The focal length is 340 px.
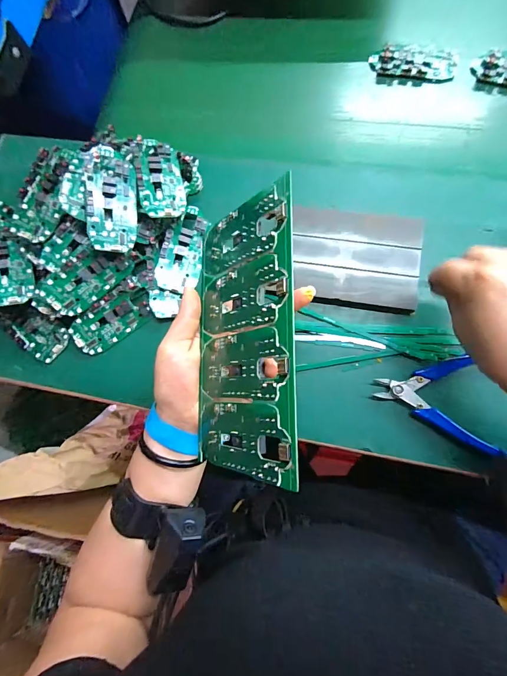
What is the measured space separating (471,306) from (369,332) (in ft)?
0.348

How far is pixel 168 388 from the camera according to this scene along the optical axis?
10.55 inches

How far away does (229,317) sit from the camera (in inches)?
9.96

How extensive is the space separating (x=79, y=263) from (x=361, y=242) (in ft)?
0.940

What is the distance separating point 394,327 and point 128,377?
0.926ft

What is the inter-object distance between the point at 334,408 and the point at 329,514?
118 mm

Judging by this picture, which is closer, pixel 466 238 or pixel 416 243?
pixel 416 243

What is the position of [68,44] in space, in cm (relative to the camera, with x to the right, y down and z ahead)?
(-30.5, -48.4, 56.2)

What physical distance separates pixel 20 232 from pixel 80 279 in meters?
0.073

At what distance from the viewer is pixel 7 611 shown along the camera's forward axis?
2.199 feet

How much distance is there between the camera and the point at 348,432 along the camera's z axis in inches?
13.27

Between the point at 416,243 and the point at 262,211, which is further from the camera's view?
the point at 416,243

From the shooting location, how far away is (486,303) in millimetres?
231

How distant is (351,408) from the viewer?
33.8cm

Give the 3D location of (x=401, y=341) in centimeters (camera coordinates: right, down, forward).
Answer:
(14.5, 0.4, 33.4)

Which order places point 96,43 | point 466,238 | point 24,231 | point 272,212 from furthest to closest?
point 96,43 > point 466,238 > point 24,231 > point 272,212

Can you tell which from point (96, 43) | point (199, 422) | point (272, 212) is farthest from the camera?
point (96, 43)

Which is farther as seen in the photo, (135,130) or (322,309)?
(135,130)

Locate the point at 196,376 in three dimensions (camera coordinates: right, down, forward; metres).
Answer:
(-0.046, 0.031, 0.274)

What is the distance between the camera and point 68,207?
32.0 cm

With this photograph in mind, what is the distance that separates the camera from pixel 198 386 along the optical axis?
0.274 metres

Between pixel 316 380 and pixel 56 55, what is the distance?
0.651m

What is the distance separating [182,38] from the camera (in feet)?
1.700
